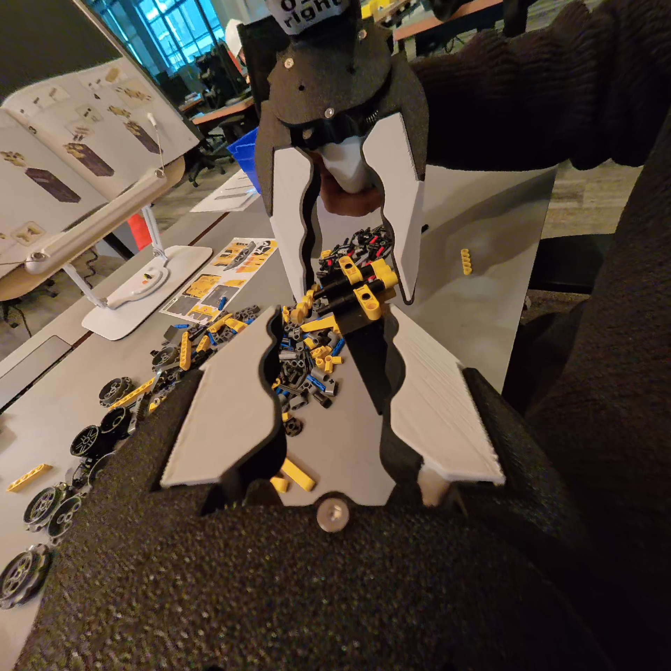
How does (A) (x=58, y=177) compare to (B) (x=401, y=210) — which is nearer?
(B) (x=401, y=210)

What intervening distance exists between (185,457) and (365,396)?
0.612ft

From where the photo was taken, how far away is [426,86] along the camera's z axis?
229mm

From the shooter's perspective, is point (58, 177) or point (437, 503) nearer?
point (437, 503)

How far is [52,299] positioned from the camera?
8.757ft

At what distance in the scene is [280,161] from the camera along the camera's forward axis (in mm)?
172

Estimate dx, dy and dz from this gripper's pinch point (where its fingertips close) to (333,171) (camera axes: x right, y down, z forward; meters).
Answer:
(-0.001, -0.100, 0.043)

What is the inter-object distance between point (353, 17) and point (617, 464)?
0.256 m

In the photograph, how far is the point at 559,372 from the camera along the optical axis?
0.697ft

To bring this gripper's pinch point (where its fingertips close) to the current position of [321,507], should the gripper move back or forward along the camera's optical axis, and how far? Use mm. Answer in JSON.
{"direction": "back", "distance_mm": 100}

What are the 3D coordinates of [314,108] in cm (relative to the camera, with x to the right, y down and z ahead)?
(-1.2, -13.0, 16.1)

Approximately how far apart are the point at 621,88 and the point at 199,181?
4.487m

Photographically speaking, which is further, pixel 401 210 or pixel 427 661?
pixel 401 210

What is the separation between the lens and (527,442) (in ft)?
0.228

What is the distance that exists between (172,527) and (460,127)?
32.7 cm

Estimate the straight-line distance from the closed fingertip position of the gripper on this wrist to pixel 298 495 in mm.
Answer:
145

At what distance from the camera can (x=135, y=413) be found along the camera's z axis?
296 mm

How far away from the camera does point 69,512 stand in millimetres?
246

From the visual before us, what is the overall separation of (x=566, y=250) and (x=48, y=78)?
2.173 ft

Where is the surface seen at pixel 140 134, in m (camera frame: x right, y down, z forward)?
(-0.279, -0.288, 0.402)

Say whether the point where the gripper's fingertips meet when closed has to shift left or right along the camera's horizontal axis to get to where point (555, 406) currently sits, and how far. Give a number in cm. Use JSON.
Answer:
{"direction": "right", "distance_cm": 12.6}

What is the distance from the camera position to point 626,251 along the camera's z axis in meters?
0.163

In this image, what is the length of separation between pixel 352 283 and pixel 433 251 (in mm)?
208

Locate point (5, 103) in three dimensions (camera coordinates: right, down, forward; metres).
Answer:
(-0.367, -0.258, 0.313)

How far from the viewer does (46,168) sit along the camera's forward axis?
327mm

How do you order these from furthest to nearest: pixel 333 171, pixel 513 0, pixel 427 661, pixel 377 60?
pixel 513 0, pixel 333 171, pixel 377 60, pixel 427 661

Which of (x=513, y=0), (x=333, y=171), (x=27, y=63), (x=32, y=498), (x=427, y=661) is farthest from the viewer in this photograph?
(x=513, y=0)
